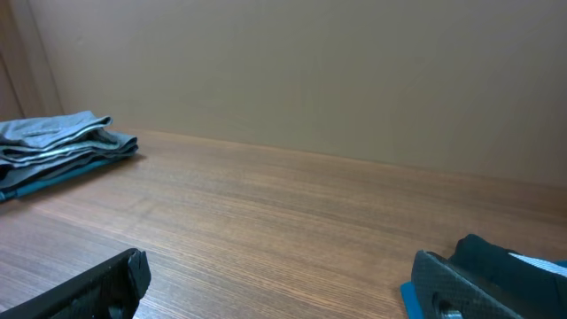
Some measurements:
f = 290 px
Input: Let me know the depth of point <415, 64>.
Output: about 0.506 m
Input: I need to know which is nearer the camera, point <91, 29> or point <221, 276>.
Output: point <221, 276>
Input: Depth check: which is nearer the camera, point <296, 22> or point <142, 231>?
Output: point <142, 231>
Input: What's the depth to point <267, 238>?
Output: about 0.390 m
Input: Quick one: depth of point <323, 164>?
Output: about 0.600 m
